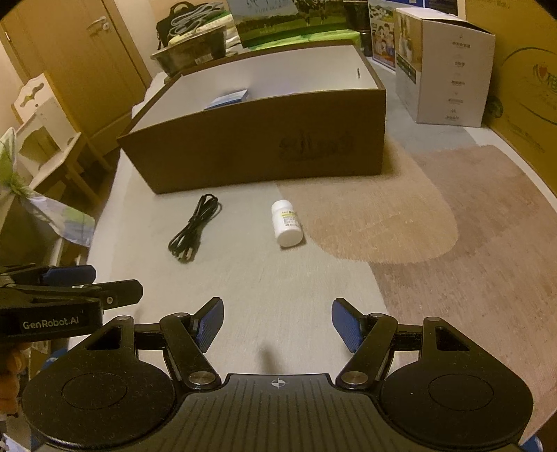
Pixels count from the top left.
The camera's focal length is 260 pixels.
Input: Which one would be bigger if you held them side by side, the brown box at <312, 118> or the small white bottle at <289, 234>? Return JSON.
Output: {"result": "brown box"}
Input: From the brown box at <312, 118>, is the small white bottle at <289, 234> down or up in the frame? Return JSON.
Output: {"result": "down"}
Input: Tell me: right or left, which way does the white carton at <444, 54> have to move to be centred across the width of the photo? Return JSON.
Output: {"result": "left"}
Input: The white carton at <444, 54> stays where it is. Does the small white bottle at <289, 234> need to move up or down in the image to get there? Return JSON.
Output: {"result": "up"}
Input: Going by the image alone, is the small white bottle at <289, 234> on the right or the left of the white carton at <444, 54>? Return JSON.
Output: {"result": "left"}
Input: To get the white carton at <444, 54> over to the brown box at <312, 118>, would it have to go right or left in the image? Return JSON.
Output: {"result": "left"}
